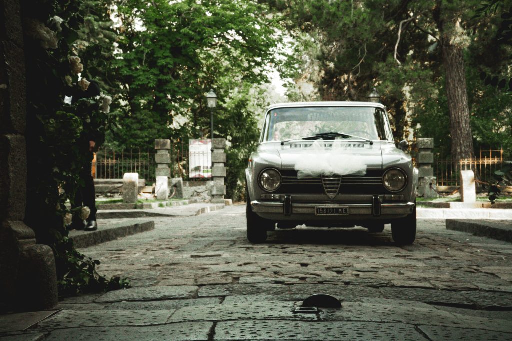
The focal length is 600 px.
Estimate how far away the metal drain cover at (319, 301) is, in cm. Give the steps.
Opposite edges: (302, 301), (341, 303)
True size ≈ 22.1 cm
Size in pixels = √((341 − 302)² + (303 − 301)²) = 39 px
Distance from the camera = focal length × true size / size in pixels = 600 × 22.1 / 39 = 340.0 cm
